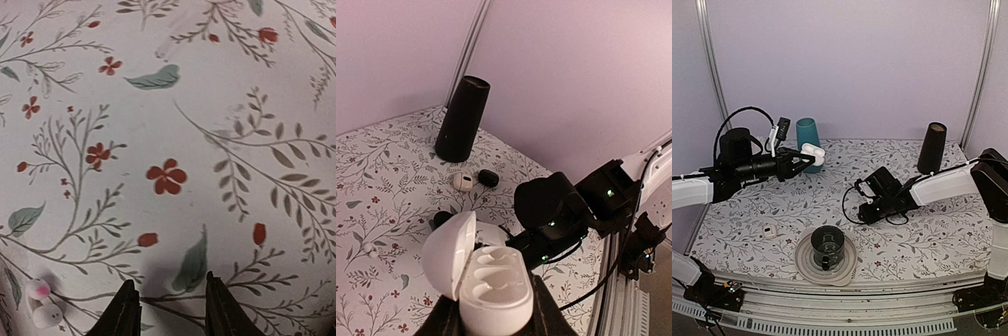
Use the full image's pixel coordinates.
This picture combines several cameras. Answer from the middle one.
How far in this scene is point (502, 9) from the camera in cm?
68.8

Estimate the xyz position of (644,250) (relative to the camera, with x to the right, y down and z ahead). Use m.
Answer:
(0.381, 0.221, 0.542)

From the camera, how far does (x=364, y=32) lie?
1.337 ft

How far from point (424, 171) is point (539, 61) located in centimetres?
49.1

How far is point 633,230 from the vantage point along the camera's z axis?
571 mm

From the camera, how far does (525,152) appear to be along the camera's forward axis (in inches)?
33.24

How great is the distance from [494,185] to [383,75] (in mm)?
410

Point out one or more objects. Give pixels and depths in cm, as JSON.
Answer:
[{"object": "charging case", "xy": [483, 280], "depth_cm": 7.4}]

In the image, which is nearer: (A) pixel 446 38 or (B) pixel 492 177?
(B) pixel 492 177

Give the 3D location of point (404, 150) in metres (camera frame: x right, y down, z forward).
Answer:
(-0.252, -0.043, 0.567)

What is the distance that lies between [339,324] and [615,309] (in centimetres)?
50.5

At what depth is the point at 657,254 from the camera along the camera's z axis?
631mm

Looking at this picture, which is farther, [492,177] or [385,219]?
[492,177]

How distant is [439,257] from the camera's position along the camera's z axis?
3.00 inches

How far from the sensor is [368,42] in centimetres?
43.5

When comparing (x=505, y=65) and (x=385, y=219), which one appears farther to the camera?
(x=505, y=65)

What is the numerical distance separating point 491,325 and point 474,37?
86.6cm

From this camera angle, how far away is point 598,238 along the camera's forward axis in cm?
59.2
